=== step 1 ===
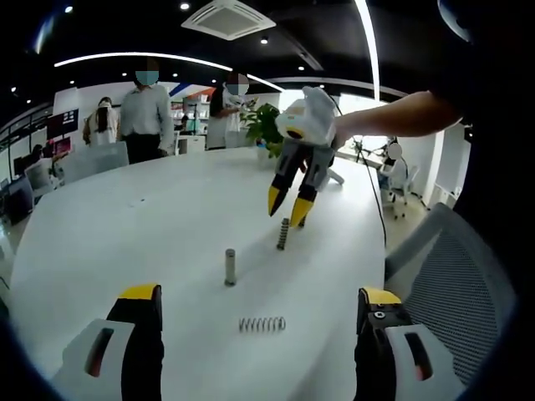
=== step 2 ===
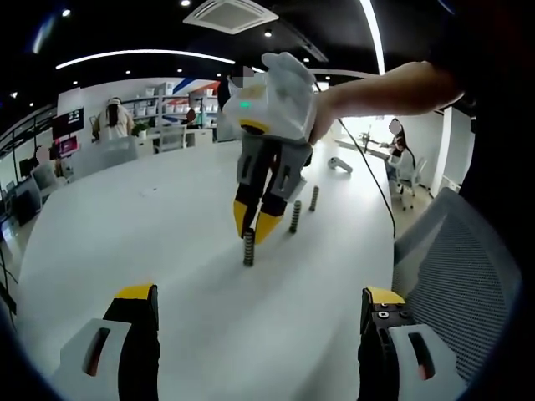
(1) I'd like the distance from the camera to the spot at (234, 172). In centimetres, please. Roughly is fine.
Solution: roughly 60 cm
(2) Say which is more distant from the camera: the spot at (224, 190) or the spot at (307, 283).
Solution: the spot at (224, 190)
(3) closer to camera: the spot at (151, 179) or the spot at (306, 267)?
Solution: the spot at (306, 267)
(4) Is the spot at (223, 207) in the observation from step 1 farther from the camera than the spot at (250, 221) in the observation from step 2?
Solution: yes
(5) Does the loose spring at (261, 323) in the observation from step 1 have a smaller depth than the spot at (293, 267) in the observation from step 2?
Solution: yes
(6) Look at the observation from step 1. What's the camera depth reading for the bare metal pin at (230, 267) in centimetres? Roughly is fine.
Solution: roughly 21 cm
